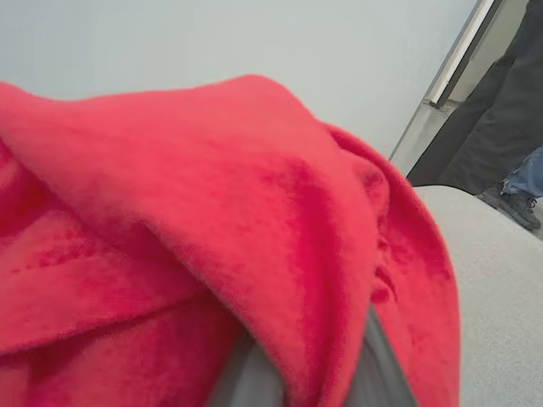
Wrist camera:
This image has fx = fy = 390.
How far does the camera sit from point (497, 101) in centimetres? Number only.
109.6
Which is the more faraway one, point (498, 373) or point (502, 138)?
point (502, 138)
Measure the straight-line distance from point (240, 13) to point (78, 20). Answer in centimetres. Number only.
23.0
Depth-wise, point (240, 13) or point (78, 20): which comes first?
point (78, 20)
Check the photo: how much farther is point (417, 10) than point (526, 324) in centimetres? Number only.
34.1
How far is it from point (502, 138) over to point (497, 101) in centimetres? Number only.
13.2
